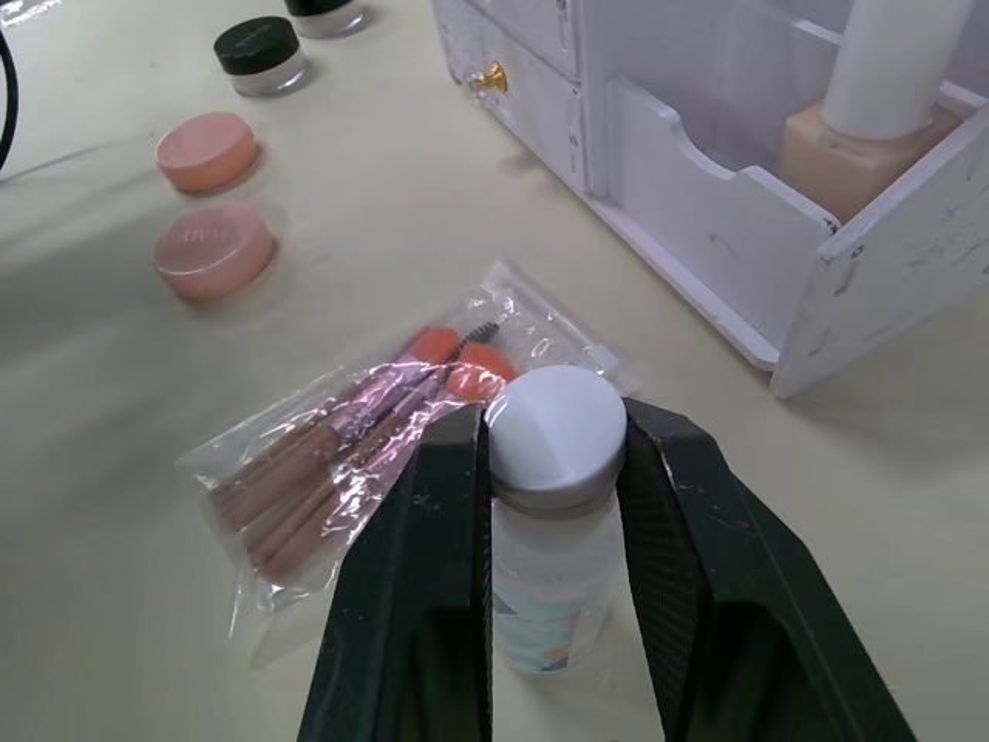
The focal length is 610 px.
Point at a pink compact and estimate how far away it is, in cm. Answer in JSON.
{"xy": [214, 248], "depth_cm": 26.8}
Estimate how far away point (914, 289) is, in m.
0.172
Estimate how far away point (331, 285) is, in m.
0.260
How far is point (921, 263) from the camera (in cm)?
16.1
